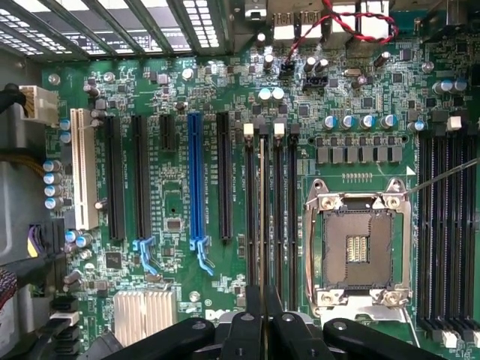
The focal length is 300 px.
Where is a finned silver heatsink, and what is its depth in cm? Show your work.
Location: (144, 313)
Opposite edges: (114, 319), (176, 317)
Size in the image = sqrt((176 - 114)**2 + (319 - 317)**2) = 62 px
Real size ~ 4.6 cm
Depth = focal length * real size / size in the image = 300 * 4.6 / 62 = 22.3 cm
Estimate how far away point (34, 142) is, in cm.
21.6
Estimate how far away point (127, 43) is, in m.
0.19
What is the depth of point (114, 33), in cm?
17.9
